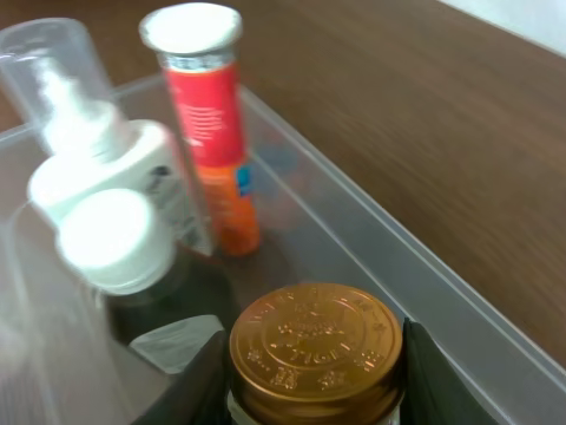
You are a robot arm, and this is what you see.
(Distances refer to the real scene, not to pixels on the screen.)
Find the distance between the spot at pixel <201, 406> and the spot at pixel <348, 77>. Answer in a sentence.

The actual distance between the spot at pixel <201, 406> and the spot at pixel <348, 77> is close to 0.355 m.

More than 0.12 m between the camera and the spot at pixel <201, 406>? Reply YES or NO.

NO

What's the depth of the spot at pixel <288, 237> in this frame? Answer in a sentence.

The spot at pixel <288, 237> appears at a camera distance of 0.253 m.

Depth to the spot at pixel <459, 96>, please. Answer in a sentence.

In this image, the depth of the spot at pixel <459, 96> is roughly 0.342 m.

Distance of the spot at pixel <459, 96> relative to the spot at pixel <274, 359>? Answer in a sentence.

The Euclidean distance from the spot at pixel <274, 359> to the spot at pixel <459, 96> measures 0.341 m.

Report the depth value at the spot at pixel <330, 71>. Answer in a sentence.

As far as I can tell, the spot at pixel <330, 71> is 0.375 m from the camera.

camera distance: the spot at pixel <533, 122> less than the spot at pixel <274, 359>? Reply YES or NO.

NO

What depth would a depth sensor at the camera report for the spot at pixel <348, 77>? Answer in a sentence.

The camera's distance to the spot at pixel <348, 77> comes out to 0.367 m.

